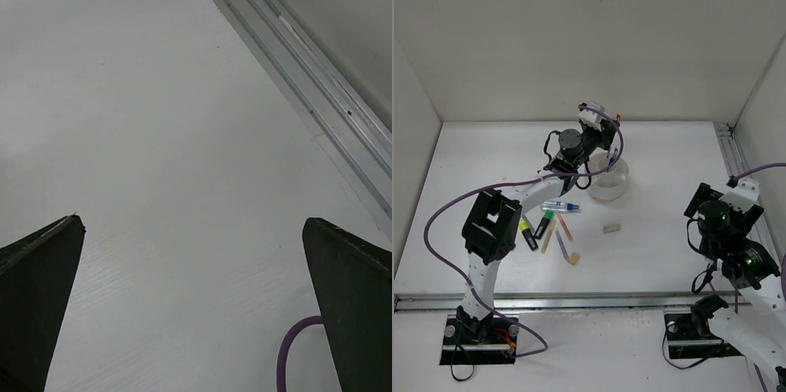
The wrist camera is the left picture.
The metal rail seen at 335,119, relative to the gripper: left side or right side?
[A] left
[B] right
B
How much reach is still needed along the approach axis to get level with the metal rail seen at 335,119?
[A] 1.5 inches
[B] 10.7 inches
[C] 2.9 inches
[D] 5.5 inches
B
